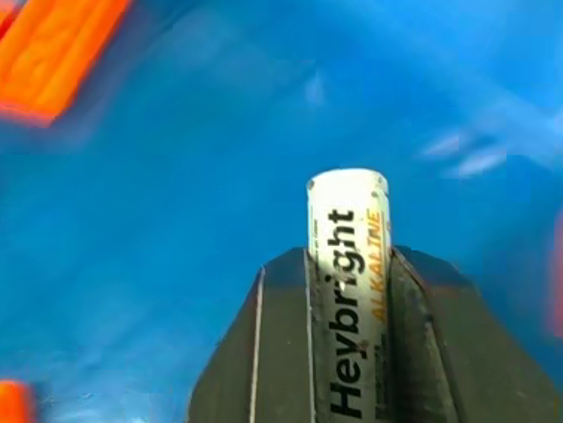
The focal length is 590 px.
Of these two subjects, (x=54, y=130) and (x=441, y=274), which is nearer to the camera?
(x=441, y=274)

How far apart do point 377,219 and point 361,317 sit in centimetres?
1.7

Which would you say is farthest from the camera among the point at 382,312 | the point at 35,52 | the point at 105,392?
the point at 35,52

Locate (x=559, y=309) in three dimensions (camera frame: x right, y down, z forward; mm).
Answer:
(63, 22, 133)

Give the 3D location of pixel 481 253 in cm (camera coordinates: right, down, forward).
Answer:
(4.9, 1.0, 14.5)

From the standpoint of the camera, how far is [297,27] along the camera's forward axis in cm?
18.9

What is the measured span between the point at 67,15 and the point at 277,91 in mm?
77

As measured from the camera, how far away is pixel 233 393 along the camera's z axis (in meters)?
0.06

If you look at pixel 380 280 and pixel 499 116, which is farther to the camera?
pixel 499 116

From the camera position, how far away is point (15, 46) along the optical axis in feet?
0.62

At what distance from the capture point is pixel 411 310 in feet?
0.26

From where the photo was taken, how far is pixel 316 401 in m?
0.06

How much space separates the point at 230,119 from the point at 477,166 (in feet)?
0.24

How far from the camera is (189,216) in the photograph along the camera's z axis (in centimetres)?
16.7

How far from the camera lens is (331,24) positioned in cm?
18.7

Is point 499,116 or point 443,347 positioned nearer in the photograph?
point 443,347

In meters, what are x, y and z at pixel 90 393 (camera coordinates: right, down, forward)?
(-0.049, 0.047, 0.148)

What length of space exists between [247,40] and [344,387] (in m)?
0.14

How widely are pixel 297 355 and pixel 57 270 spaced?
0.387 feet

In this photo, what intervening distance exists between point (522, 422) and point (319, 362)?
0.02 metres

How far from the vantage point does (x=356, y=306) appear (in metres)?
0.09

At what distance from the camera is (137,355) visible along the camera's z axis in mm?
151

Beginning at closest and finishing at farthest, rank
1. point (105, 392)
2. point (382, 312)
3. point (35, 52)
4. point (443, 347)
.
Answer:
1. point (443, 347)
2. point (382, 312)
3. point (105, 392)
4. point (35, 52)
